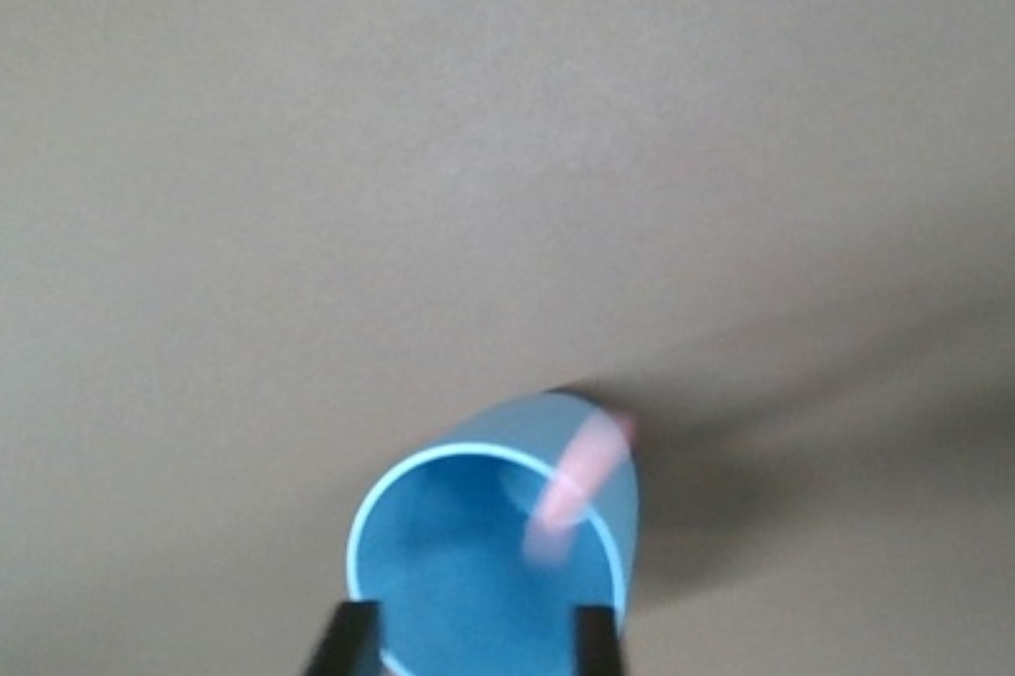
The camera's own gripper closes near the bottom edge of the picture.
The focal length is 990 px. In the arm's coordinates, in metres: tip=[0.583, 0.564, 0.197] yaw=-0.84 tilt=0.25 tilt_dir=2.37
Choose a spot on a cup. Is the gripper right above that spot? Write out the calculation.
Cup: at (465, 585)
Going straight down, the gripper lands at: (591, 484)
Error right in the image ≈ -0.050 m
Error up in the image ≈ -0.052 m
Image right, in the arm's axes = (cos(yaw), sin(yaw)) = (cos(-0.84), sin(-0.84)) = (0.667, -0.745)
Image up, in the arm's axes = (-sin(yaw), cos(yaw)) = (0.745, 0.667)
Move = error right × image right + error up × image up = -0.050 × (0.667, -0.745) + (-0.052) × (0.745, 0.667) = (-0.072, 0.003) m
Goal = tip + move = (0.583, 0.564) + (-0.072, 0.003) = (0.511, 0.567) m
Distance to move = √((-0.072)² + 0.003²) = 0.072 m
Lined up (within 0.02 m)? 0.072 ≥ 0.02, so no
